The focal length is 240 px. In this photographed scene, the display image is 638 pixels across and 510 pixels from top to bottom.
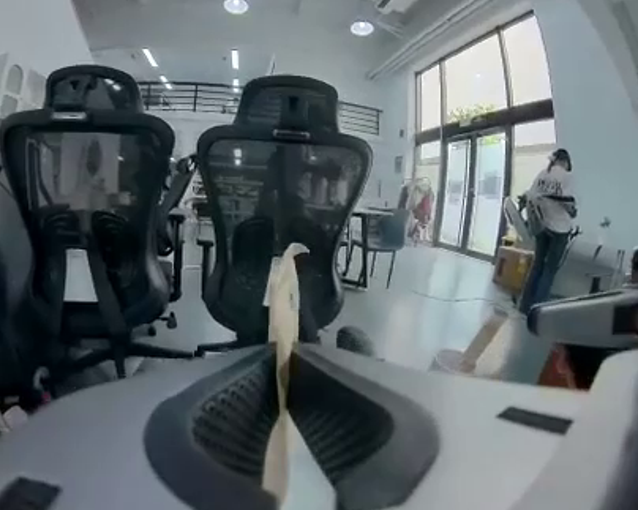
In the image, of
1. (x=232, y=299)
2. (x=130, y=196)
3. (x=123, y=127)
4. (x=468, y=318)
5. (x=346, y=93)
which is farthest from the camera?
(x=346, y=93)

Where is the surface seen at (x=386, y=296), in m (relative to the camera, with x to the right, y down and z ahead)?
(0.645, 0.397, 2.304)

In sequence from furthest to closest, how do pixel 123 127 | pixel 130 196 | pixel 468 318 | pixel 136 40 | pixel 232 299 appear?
pixel 136 40, pixel 468 318, pixel 232 299, pixel 130 196, pixel 123 127

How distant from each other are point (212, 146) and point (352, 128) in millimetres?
6237

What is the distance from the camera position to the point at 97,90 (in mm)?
354

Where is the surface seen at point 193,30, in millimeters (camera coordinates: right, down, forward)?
(-2648, -5027, 3477)

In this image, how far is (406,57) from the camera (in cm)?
451.8

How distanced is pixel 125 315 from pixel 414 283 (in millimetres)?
2756

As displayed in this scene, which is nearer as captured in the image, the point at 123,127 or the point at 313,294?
the point at 123,127

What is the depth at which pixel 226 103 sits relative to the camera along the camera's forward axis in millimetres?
4704

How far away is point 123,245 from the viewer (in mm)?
570

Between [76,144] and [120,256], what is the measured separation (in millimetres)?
353

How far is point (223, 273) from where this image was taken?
2.453 ft

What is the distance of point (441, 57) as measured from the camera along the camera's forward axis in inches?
166.28

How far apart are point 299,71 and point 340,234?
19.895ft

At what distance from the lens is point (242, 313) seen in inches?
28.49

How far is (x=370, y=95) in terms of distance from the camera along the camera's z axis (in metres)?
5.659

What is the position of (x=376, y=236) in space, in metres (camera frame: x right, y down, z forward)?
(0.610, -0.193, 2.517)

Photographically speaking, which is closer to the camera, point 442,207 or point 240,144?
point 240,144

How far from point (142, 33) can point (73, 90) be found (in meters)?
6.211

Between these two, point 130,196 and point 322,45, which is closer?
point 130,196

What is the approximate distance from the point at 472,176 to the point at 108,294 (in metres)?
5.481

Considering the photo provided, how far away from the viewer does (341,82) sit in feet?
17.408
